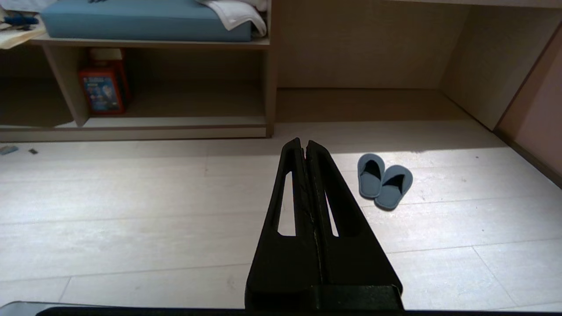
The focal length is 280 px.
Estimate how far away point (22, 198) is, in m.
0.947
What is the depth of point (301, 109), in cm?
153.5
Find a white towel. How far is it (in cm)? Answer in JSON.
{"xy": [244, 13], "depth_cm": 102.1}
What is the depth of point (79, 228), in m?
0.873
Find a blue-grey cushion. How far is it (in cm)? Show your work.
Pixel: (149, 20)
Edges: (42, 18), (220, 20)
Size in pixels = sqrt((220 - 42)**2 + (20 - 18)**2) = 178 px
Real size ~ 57.5 cm
Distance = focal length * real size / size in pixels = 280 * 57.5 / 178 = 90.4 cm
